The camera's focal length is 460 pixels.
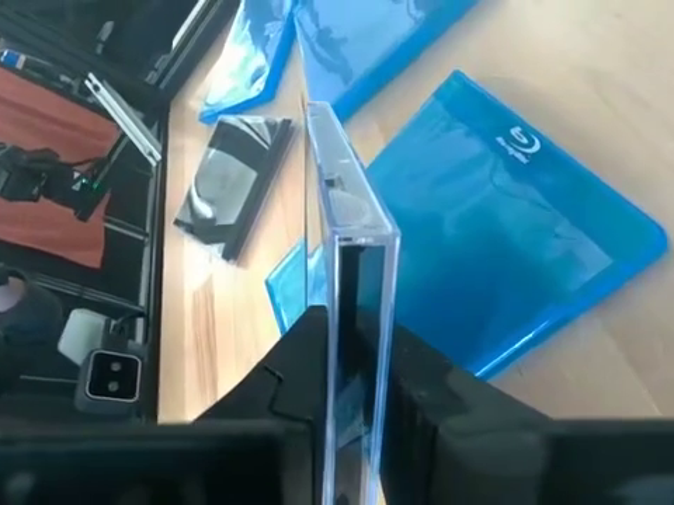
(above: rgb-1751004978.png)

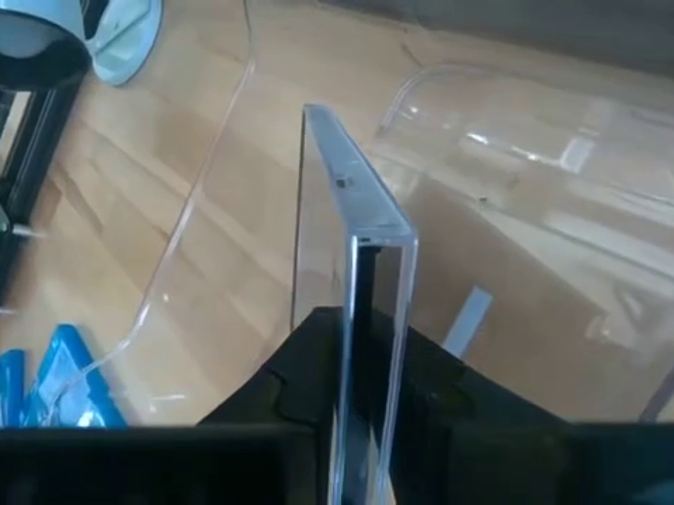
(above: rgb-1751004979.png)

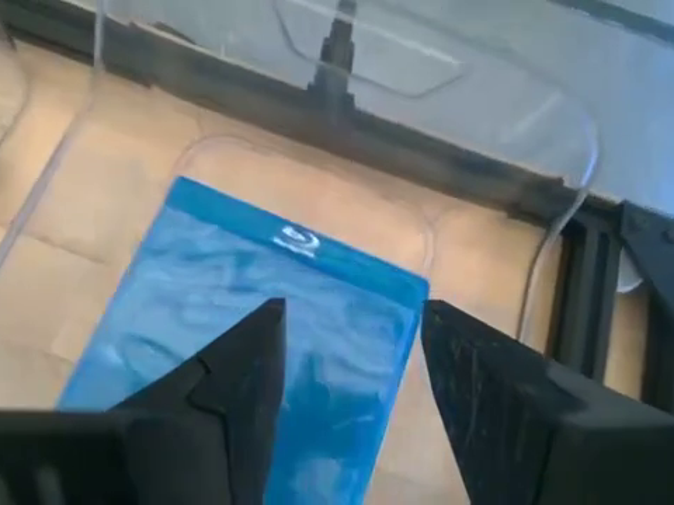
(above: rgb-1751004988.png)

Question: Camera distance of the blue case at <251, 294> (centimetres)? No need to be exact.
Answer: 20 cm

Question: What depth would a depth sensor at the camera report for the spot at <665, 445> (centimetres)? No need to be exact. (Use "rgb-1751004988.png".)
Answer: 5 cm

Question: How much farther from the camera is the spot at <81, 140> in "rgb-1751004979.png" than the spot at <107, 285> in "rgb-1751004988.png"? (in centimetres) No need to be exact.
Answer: 25 cm

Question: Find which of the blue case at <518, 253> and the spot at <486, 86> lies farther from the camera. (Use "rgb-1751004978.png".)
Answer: the spot at <486, 86>

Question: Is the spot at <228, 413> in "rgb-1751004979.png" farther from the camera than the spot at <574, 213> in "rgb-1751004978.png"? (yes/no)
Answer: no

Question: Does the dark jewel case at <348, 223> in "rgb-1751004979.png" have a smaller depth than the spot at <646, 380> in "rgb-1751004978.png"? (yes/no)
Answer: yes

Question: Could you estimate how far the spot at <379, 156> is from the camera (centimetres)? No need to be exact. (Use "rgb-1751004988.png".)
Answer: 24 cm

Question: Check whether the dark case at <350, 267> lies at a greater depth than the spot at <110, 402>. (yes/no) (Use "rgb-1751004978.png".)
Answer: no

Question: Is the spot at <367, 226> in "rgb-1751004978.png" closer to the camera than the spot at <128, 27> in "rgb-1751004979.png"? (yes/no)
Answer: yes

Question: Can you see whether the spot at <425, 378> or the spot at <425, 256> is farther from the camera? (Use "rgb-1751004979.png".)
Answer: the spot at <425, 256>

